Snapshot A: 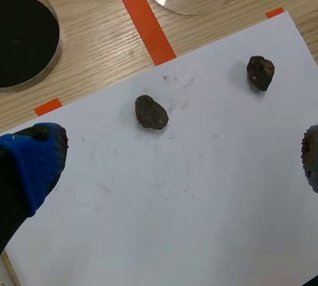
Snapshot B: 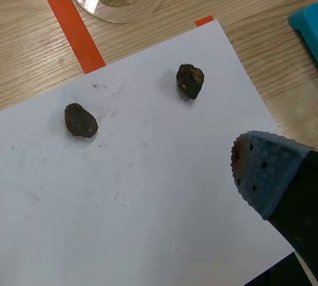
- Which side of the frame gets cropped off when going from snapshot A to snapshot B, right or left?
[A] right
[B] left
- [B] left
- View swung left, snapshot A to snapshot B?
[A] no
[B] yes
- [A] no
